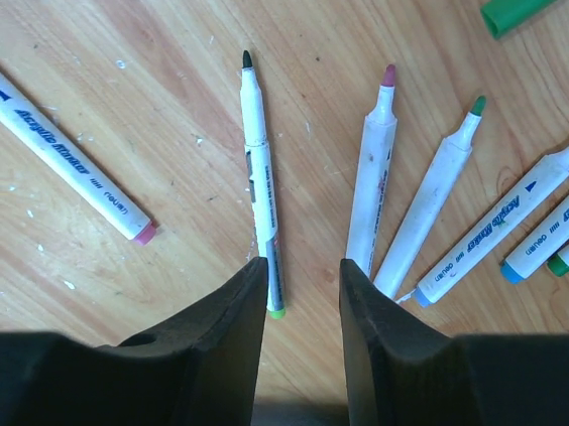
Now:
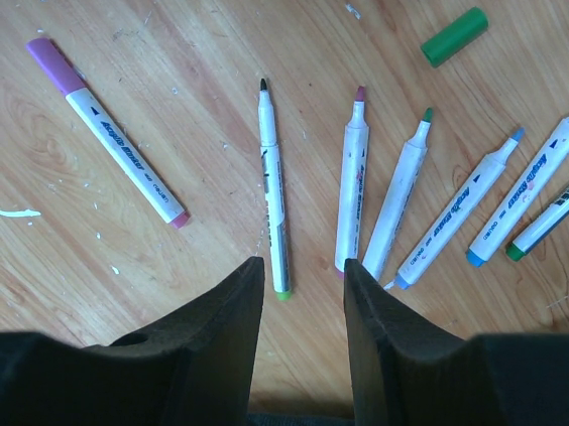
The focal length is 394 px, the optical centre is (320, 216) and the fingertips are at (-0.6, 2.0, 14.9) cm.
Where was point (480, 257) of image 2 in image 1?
[520, 274]
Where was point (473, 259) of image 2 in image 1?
[510, 274]
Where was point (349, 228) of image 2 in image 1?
[365, 243]
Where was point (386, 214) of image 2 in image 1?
[412, 226]
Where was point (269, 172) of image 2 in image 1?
[255, 179]
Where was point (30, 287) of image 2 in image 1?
out of view
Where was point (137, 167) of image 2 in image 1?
[79, 172]
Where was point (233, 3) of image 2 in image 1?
out of view
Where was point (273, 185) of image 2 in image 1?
[262, 194]
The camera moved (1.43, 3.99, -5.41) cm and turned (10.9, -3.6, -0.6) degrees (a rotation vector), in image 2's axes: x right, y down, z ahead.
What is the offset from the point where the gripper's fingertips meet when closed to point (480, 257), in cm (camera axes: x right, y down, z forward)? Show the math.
In image 1: (520, 274)
Lens distortion: small
With the camera's turn undone = (520, 274) rotated by (-10.9, 3.6, 0.6) degrees = (562, 360)
Parallax in y = 360 - 257 = 103 px
Pixels from centre = 360 - 216 = 144 px
Depth = (focal length * move down - pixels from centre * move ahead) / parallax = (394 * 3.99 - 144 * (-5.41)) / 103 = (1572.06 - (-779.04)) / 103 = 2351.1 / 103 = 22.8 cm
Right of the camera = (x - centre x) * depth / focal length = (480 - 320) * 22.8 / 394 = 9.3 cm
Down from the camera = (y - centre y) * depth / focal length = (257 - 216) * 22.8 / 394 = 2.4 cm
From the fingertips = (right, down, depth) - fingertips = (9.3, 2.4, 22.8) - (-0.6, 2.0, 14.9) = (9.9, 0.4, 7.9) cm
Between the fingers? no
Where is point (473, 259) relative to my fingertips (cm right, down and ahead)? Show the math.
In image 1: (510, 274)
Lens distortion: small
With the camera's turn undone = (510, 274) rotated by (-10.9, 3.6, 0.6) degrees = (551, 360)
Parallax in y = 360 - 259 = 101 px
Pixels from centre = 360 - 216 = 144 px
Depth = (focal length * move down - pixels from centre * move ahead) / parallax = (394 * 3.99 - 144 * (-5.41)) / 101 = (1572.06 - (-779.04)) / 101 = 2351.1 / 101 = 23.3 cm
Right of the camera = (x - centre x) * depth / focal length = (473 - 320) * 23.3 / 394 = 9.0 cm
Down from the camera = (y - centre y) * depth / focal length = (259 - 216) * 23.3 / 394 = 2.5 cm
From the fingertips = (right, down, depth) - fingertips = (9.0, 2.5, 23.3) - (-0.6, 2.0, 14.9) = (9.6, 0.5, 8.4) cm
Between the fingers? no
